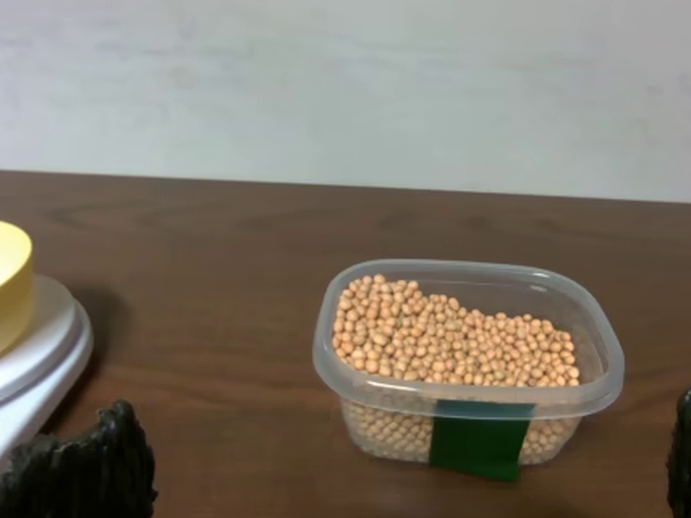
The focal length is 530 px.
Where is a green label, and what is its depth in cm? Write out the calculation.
Location: (474, 445)
Endpoints: (434, 428), (522, 443)
Apparent size = √((522 - 434)² + (443 - 428)²) = 89 px
Physical size ≈ 4.6 cm
Distance from the camera = focal length · physical size / apparent size = 530 · 4.6 / 89 = 27.4 cm
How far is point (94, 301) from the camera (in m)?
0.402
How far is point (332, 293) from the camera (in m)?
0.297
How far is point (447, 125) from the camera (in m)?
0.596
